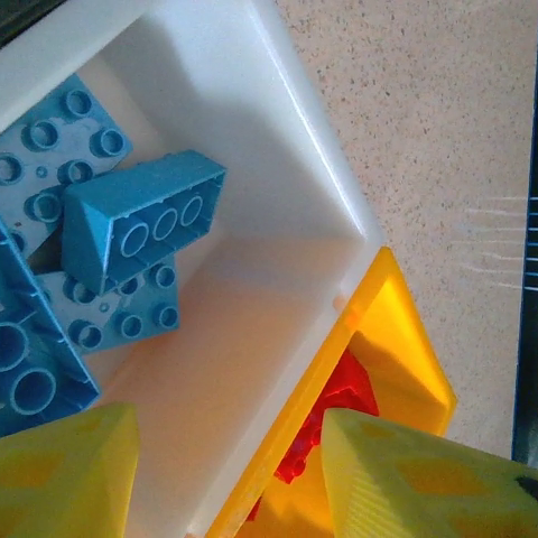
To be in line with the small blue plastic brick at (131,218), the fingertips should slide 32 millimeters left.
In the camera picture, the jaws need to travel toward the small blue plastic brick at (131,218) by going up.
Counting only the direction the gripper points, the small blue plastic brick at (131,218) is ahead of the jaw tips by 66 millimeters.
